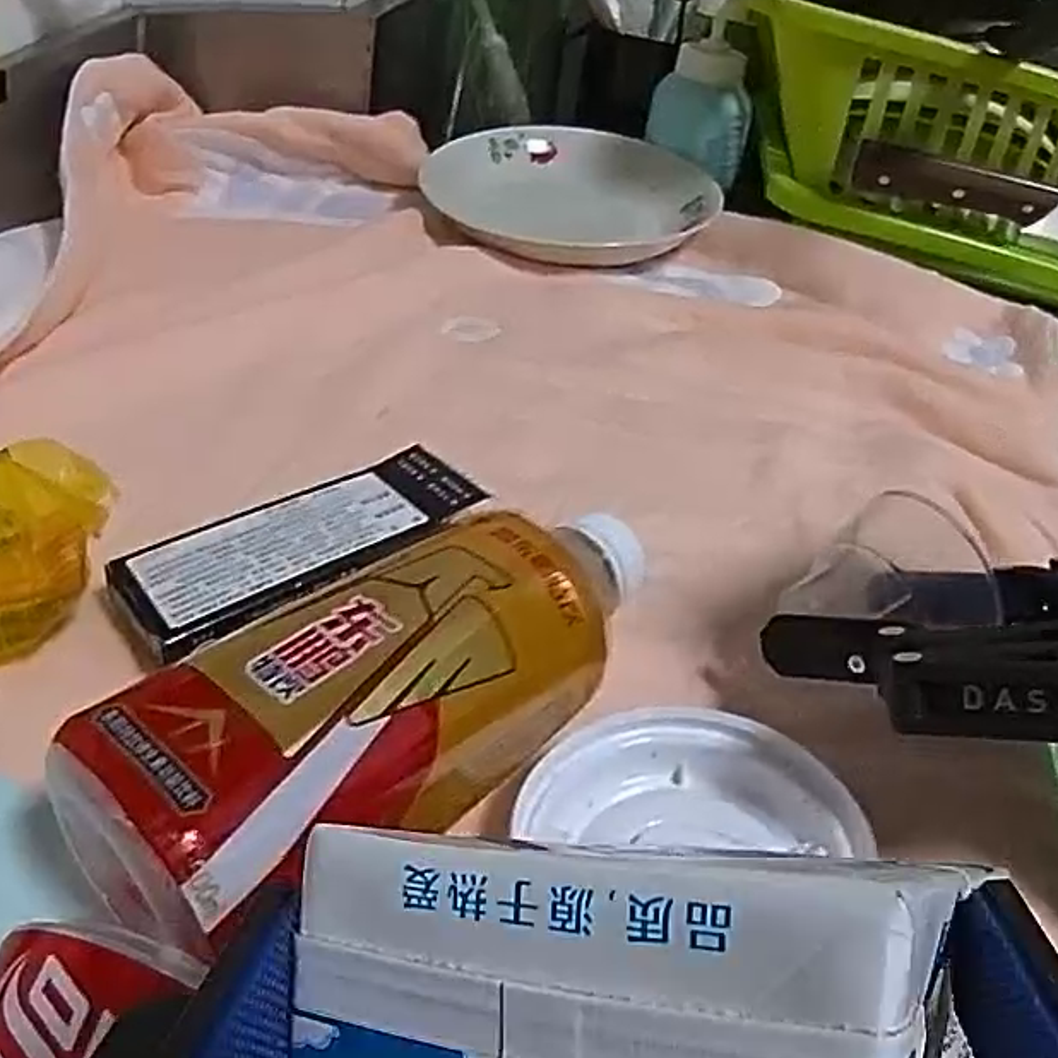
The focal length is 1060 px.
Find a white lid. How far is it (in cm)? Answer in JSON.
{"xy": [692, 784], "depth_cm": 29.8}
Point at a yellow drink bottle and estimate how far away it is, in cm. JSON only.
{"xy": [358, 699], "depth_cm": 22.9}
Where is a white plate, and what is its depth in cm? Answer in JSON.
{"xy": [572, 194], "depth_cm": 62.9}
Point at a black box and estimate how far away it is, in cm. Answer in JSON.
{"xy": [290, 553], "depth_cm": 32.7}
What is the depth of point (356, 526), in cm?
34.3
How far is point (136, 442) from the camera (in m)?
0.384
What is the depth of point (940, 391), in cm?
50.7
